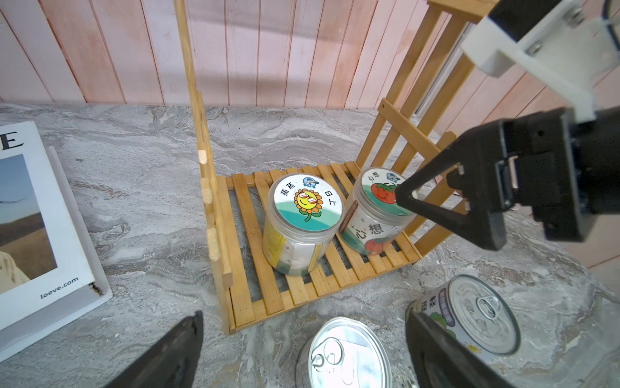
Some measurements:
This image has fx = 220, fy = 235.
Does the sunflower-lid jar @ column 304, row 205 fit in 5.6 centimetres of space side to side? no
Could you tell me how long the sunflower-lid jar @ column 304, row 205 is in the real world? Reply in plain English. The longest measurement of the sunflower-lid jar @ column 304, row 205 is around 11.1 centimetres.
